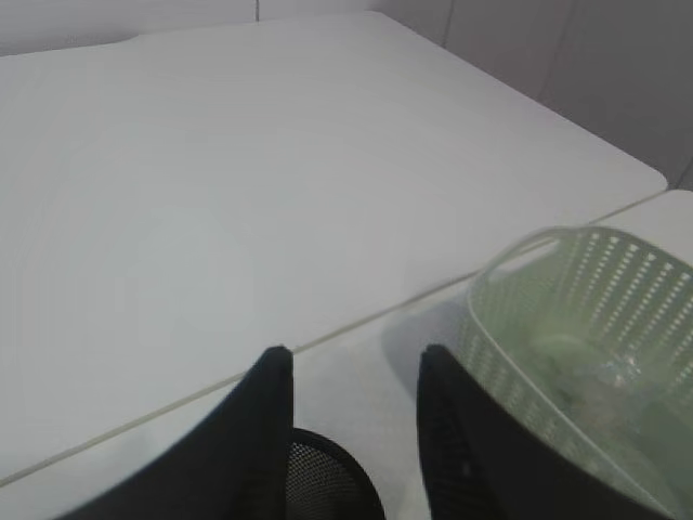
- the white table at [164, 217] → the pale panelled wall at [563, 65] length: 1.075 metres.
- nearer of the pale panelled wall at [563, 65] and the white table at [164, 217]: The white table.
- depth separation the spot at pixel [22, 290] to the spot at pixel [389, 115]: 0.257 metres.
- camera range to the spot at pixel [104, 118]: 0.581 metres.
